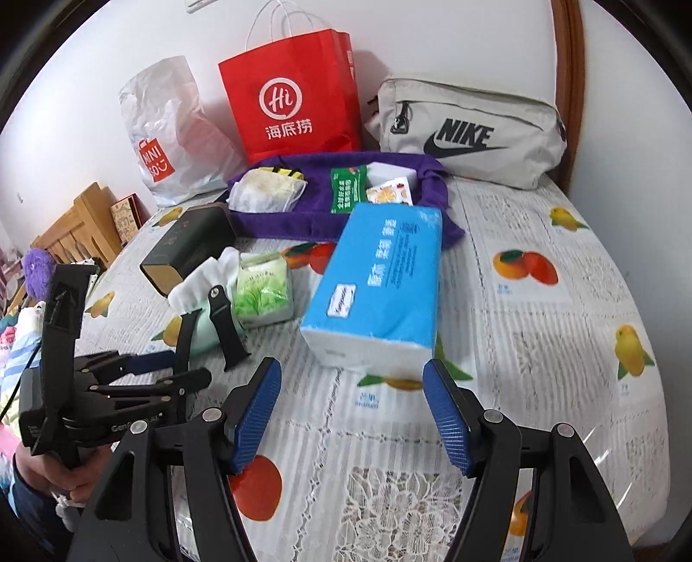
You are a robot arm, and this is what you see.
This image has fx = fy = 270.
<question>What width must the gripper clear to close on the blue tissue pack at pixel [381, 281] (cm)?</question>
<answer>About 8.5 centimeters across.</answer>
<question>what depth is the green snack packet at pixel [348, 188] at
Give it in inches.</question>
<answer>Around 13.8 inches.</answer>
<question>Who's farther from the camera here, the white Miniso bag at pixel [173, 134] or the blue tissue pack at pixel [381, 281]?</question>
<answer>the white Miniso bag</answer>
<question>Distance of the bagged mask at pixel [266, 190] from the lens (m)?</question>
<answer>0.368 meters or so.</answer>
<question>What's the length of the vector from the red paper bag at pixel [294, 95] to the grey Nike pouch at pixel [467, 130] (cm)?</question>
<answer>Roughly 29.8 centimeters in a straight line.</answer>
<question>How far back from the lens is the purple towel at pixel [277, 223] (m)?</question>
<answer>Around 0.315 meters.</answer>
